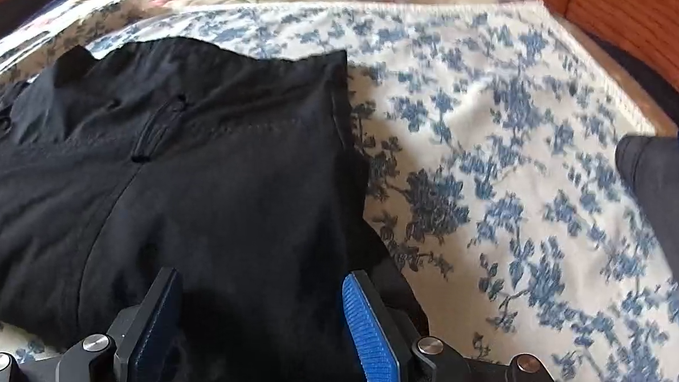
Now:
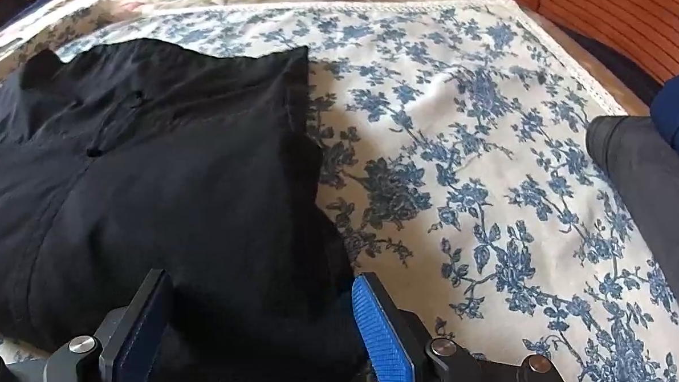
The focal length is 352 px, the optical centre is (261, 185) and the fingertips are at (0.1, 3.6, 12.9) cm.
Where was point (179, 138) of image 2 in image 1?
[225, 146]
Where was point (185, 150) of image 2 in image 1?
[232, 159]
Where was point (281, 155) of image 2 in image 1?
[326, 165]
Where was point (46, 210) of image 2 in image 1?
[91, 219]
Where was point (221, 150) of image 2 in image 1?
[267, 159]
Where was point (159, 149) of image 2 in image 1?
[205, 157]
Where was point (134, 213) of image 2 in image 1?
[189, 228]
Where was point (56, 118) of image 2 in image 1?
[93, 119]
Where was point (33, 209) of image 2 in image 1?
[77, 218]
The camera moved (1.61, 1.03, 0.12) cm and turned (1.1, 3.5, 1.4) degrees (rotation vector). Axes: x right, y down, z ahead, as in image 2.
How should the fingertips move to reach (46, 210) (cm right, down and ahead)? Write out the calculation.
Same point in image 1: (91, 219)
Lens distortion: noticeable, but triangulation still works here
Without the rotation = (91, 219) rotated by (-1.1, -3.5, -1.4) degrees = (64, 232)
Parallax in y = 232 - 210 = 22 px
Pixels from centre = 232 - 185 = 47 px
Depth = (focal length * move down - pixels from centre * move ahead) / parallax = (352 * 1.03 - 47 * 0.12) / 22 = (362.56 - 5.64) / 22 = 356.92 / 22 = 16.2 cm
Right of the camera ≈ -11.5 cm
Down from the camera ≈ 1.3 cm
Offset = (right, down, depth) - fingertips = (-11.5, 1.3, 16.2) - (0.1, 3.6, 12.9) = (-11.6, -2.3, 3.3) cm
Would closing now pinch that exact spot? no
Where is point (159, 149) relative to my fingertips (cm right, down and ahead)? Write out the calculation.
Same point in image 1: (205, 157)
Lens distortion: too large to triangulate
Estimated depth ≈ 18.6 cm
Right of the camera ≈ -5.6 cm
Down from the camera ≈ -2.0 cm
Offset = (right, down, depth) - fingertips = (-5.6, -2.0, 18.6) - (0.1, 3.6, 12.9) = (-5.7, -5.6, 5.7) cm
Would closing now pinch that exact spot? no
